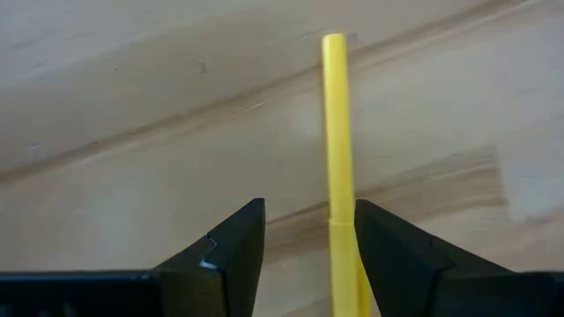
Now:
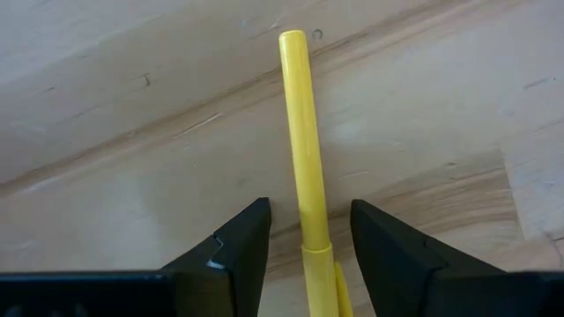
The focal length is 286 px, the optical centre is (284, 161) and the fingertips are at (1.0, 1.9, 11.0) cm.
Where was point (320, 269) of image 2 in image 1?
[344, 241]
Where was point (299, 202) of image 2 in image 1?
[329, 182]
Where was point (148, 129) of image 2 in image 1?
[199, 111]
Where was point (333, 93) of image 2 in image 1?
[364, 89]
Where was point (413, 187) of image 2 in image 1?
[425, 173]
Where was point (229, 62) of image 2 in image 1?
[277, 57]
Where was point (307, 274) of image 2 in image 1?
[332, 245]
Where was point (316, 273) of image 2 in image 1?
[341, 244]
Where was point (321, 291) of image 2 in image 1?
[343, 263]
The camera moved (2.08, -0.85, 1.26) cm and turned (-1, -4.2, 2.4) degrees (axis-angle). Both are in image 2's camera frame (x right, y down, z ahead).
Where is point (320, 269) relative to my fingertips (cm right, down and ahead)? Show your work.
In image 1: (344, 241)
Lens distortion: small
Without the rotation = (344, 241) rotated by (1, 4.2, -2.4) degrees = (369, 234)
Parallax in x = 369 - 320 = 49 px
Pixels from centre = 369 - 284 = 85 px
Depth = (focal length * move right - pixels from centre * move ahead) / parallax = (286 * 2.08 - 85 * 1.26) / 49 = (594.88 - 107.1) / 49 = 487.78 / 49 = 10.0 cm
Right of the camera = (x - centre x) * depth / focal length = (320 - 284) * 10.0 / 286 = 1.3 cm
Down from the camera = (y - centre y) * depth / focal length = (269 - 161) * 10.0 / 286 = 3.8 cm
Offset = (right, down, depth) - fingertips = (1.3, 3.8, 10.0) - (1.0, 1.9, 11.0) = (0.3, 1.9, -1.0) cm
Would closing now pinch that exact spot? maybe
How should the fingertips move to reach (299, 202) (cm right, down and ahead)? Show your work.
In image 1: (329, 182)
Lens distortion: small
Without the rotation = (329, 182) rotated by (1, 4.2, -2.4) degrees = (351, 175)
Parallax in x = 351 - 299 = 52 px
Pixels from centre = 351 - 284 = 67 px
Depth = (focal length * move right - pixels from centre * move ahead) / parallax = (286 * 2.08 - 67 * 1.26) / 52 = (594.88 - 84.42) / 52 = 510.46 / 52 = 9.8 cm
Right of the camera = (x - centre x) * depth / focal length = (299 - 284) * 9.8 / 286 = 0.5 cm
Down from the camera = (y - centre y) * depth / focal length = (202 - 161) * 9.8 / 286 = 1.4 cm
Offset = (right, down, depth) - fingertips = (0.5, 1.4, 9.8) - (1.0, 1.9, 11.0) = (-0.5, -0.5, -1.2) cm
Would closing now pinch that exact spot? yes
